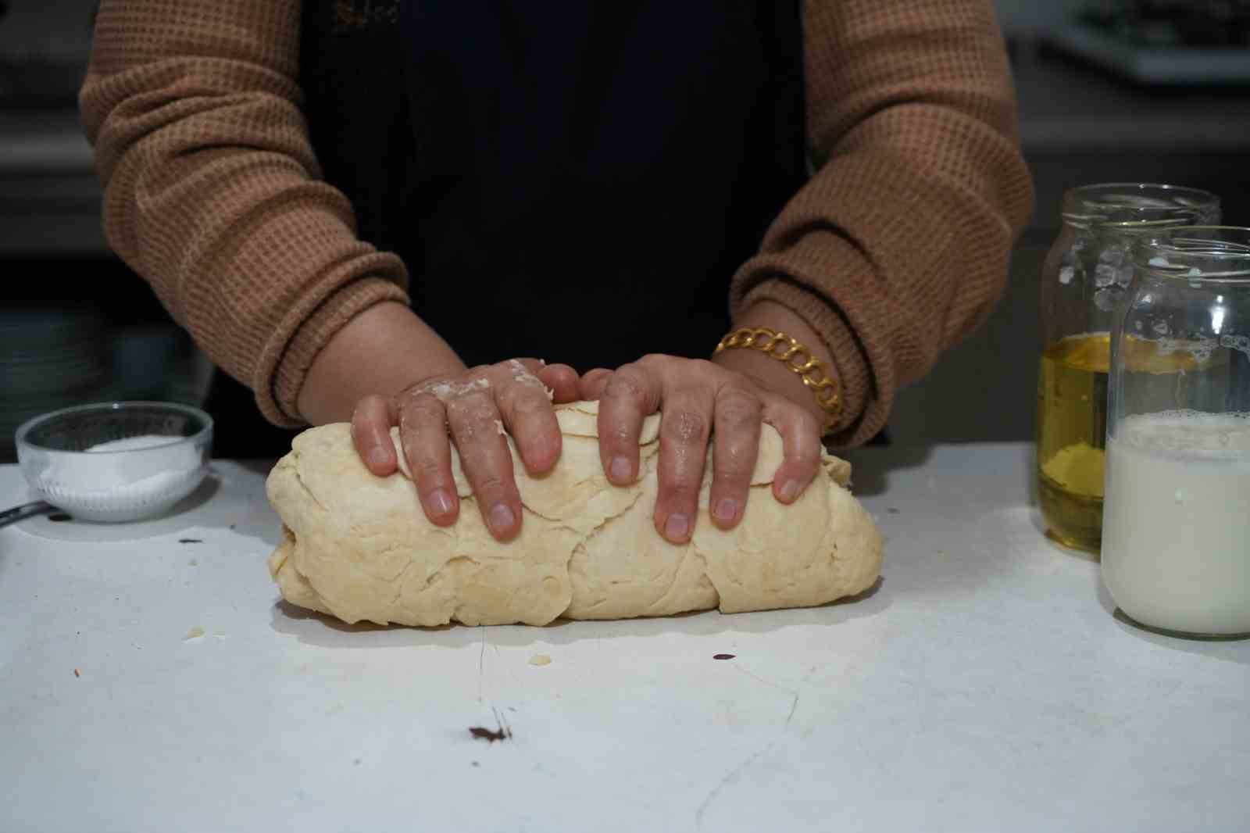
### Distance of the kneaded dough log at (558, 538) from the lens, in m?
I'd estimate 0.897 m.

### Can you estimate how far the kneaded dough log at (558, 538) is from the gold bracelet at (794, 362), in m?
Estimated: 0.177 m.

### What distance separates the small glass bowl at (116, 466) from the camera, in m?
0.998 m from the camera.

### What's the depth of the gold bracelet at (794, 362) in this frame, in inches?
39.4 in.

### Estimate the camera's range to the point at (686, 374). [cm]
92.9 cm.

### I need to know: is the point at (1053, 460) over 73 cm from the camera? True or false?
True

